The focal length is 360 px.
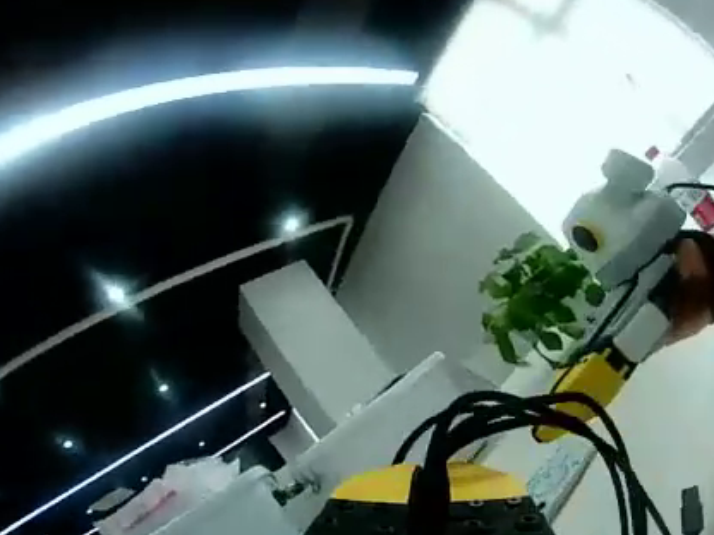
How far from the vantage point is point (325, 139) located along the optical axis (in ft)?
9.641

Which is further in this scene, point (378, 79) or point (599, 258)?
point (378, 79)

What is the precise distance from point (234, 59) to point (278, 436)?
5.289 meters

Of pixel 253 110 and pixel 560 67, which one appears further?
pixel 253 110

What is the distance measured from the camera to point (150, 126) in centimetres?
191.7

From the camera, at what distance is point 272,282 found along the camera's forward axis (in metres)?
3.392

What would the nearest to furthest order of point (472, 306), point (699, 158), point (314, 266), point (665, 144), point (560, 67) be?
point (699, 158) < point (665, 144) < point (560, 67) < point (472, 306) < point (314, 266)

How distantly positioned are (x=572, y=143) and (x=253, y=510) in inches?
100.50

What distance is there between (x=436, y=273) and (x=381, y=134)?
142.7 centimetres

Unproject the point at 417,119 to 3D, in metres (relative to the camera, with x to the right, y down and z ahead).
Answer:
(0.491, -1.317, 2.981)

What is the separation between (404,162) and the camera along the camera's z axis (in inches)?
129.40

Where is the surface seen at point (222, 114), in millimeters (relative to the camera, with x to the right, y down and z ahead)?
(-963, -1036, 2208)

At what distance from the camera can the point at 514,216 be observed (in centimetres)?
254.3

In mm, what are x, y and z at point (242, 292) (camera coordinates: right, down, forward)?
(-1064, 216, 3234)

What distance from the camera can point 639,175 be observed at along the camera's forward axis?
175 mm

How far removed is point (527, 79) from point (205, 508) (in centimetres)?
278.6

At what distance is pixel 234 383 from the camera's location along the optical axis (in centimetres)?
496.2

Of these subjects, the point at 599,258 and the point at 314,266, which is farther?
the point at 314,266

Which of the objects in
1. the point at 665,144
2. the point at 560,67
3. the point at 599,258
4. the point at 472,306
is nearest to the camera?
the point at 599,258

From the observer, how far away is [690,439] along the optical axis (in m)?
0.178

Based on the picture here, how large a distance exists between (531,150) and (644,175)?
2.490 meters

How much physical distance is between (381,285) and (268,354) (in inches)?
60.92

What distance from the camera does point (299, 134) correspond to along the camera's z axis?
2748mm
